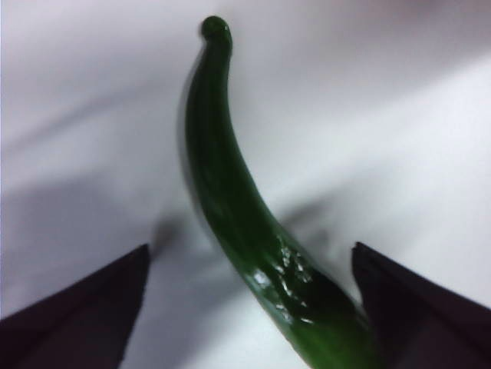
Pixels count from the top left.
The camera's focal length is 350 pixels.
Per the wrist feed, pointing the jaws at the cucumber located at (246, 231) needs a move up.
